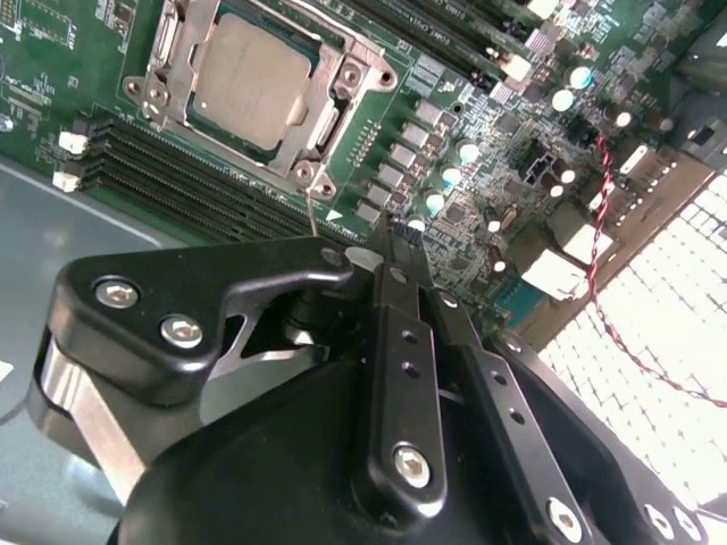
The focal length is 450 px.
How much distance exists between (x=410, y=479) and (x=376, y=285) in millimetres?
61

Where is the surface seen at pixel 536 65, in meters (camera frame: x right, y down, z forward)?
(0.068, -0.079, 0.174)

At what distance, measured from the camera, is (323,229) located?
222mm

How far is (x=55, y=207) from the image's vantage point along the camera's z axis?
0.210 meters

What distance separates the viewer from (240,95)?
184 millimetres

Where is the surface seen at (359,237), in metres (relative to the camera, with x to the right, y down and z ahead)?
(-0.001, -0.015, 0.222)

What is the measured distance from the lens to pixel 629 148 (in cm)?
17.9

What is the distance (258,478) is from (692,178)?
181 millimetres

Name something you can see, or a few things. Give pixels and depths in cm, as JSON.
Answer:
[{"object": "green board", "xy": [500, 149], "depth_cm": 19.5}]

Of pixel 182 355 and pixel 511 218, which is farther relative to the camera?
pixel 511 218

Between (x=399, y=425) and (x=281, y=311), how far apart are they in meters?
0.049

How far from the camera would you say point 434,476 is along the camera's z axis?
6.5 centimetres

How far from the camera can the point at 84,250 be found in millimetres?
200

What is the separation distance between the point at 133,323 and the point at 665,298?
0.540 ft

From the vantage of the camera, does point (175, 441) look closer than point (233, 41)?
Yes

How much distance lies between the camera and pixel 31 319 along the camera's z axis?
6.37 inches

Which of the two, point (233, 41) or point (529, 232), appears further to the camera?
point (529, 232)

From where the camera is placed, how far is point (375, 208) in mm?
206
